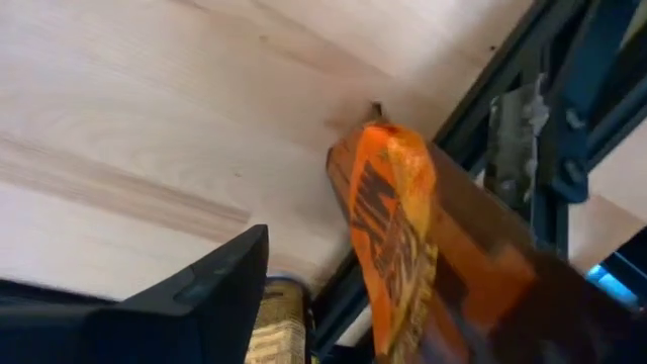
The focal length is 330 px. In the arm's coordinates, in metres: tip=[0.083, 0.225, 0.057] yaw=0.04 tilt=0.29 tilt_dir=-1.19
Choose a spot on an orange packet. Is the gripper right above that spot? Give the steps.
Orange packet: at (405, 233)
Where the gripper would land: (332, 150)
Gap right in the image ≈ 0.013 m
Gap up in the image ≈ 0.008 m, after correcting for the viewing angle (in raw pixels, the point is below the landing spot)
Image right, in the arm's axes = (cos(yaw), sin(yaw)) = (cos(0.04), sin(0.04)) = (0.999, 0.040)
Image up, in the arm's axes = (-sin(yaw), cos(yaw)) = (-0.040, 0.999)
Move = gap right × image right + gap up × image up = 0.013 × (0.999, 0.040) + 0.008 × (-0.040, 0.999) = (0.013, 0.009) m
Goal = tip + move = (0.083, 0.225) + (0.013, 0.009) = (0.096, 0.234) m
Distance to move = √(0.013² + 0.009²) = 0.016 m
Lined up (within 0.02 m)? 0.016 < 0.02, so yes
